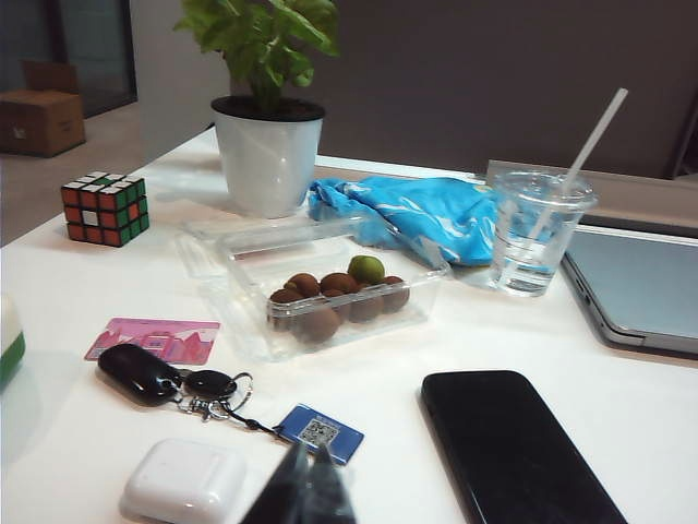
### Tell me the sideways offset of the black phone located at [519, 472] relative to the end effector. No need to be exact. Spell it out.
One hundred two millimetres to the right

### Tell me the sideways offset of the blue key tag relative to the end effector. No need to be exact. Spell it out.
Twenty-seven millimetres to the left

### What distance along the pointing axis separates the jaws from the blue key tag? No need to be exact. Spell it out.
One hundred sixty-three millimetres

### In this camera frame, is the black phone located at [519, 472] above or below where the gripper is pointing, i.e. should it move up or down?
Down

